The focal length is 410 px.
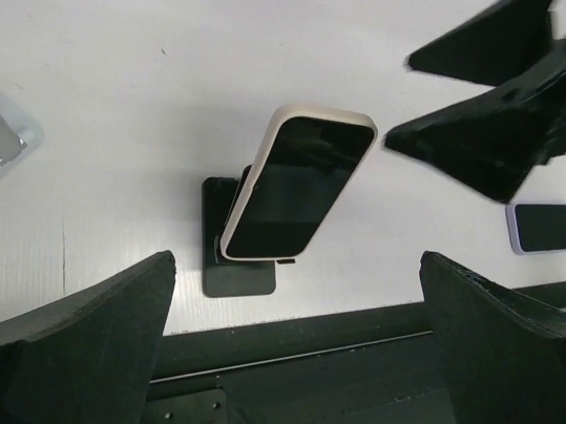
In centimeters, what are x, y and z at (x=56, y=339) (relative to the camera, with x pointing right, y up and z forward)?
(-4.3, -2.4, 7.9)

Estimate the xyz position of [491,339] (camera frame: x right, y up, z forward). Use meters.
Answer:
(0.048, -0.029, 0.091)

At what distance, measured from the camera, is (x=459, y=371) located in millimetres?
111

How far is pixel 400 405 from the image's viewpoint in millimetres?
443

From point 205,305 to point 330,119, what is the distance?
0.219 m

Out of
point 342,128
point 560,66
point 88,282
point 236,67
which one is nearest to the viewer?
point 560,66

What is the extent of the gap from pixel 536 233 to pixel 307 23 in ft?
1.428

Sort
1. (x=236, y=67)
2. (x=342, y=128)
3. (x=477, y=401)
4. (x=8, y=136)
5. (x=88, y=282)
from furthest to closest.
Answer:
(x=236, y=67) → (x=88, y=282) → (x=8, y=136) → (x=342, y=128) → (x=477, y=401)

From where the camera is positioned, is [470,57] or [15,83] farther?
[15,83]

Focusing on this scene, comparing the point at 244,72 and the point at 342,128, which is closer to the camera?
the point at 342,128

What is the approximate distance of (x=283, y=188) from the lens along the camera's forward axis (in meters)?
0.287

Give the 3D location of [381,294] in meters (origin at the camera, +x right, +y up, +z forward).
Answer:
(0.113, -0.094, 0.464)

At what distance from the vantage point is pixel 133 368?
114 mm

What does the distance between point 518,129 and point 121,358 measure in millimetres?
199

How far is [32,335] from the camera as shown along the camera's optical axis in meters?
0.077

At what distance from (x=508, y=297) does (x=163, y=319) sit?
0.340ft

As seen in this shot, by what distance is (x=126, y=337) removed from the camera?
4.30 inches

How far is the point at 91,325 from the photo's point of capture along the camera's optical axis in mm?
92

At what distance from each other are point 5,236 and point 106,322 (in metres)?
0.290

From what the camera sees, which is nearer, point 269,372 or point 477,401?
point 477,401

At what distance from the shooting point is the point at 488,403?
0.305 ft

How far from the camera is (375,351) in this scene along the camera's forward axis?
1.456ft

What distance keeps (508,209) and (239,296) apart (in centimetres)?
41.6
